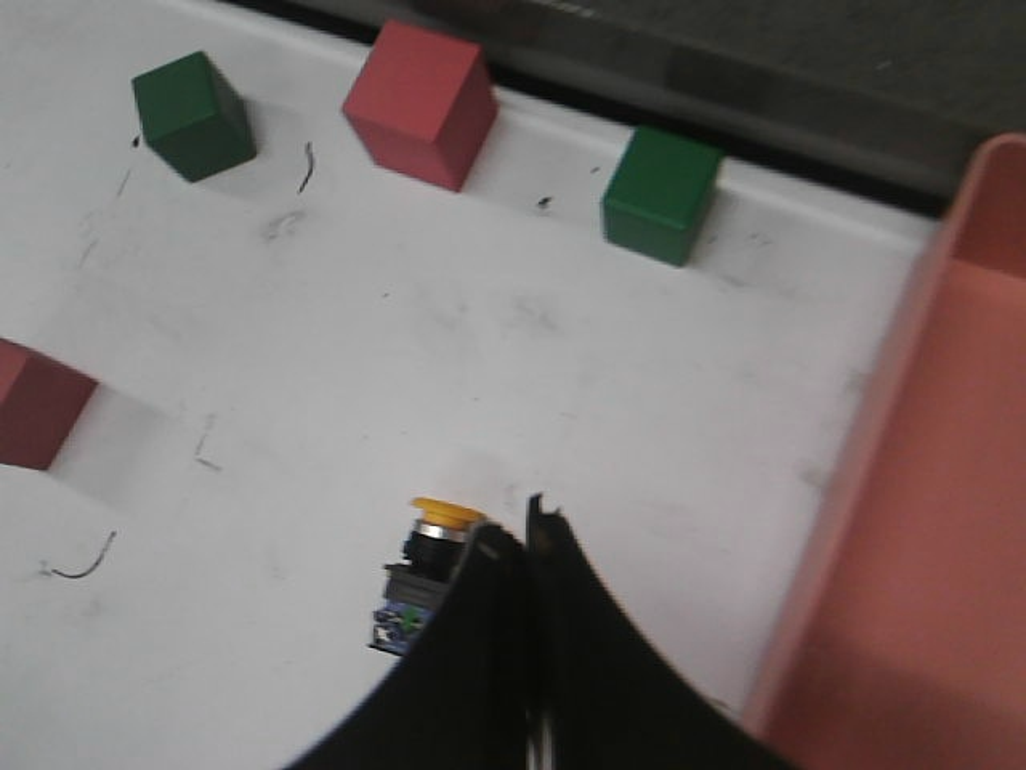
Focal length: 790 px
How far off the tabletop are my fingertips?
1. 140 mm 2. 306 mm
2
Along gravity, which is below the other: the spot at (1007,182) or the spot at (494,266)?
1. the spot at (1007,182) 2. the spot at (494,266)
2
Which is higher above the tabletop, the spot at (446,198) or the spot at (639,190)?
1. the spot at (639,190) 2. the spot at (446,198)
1
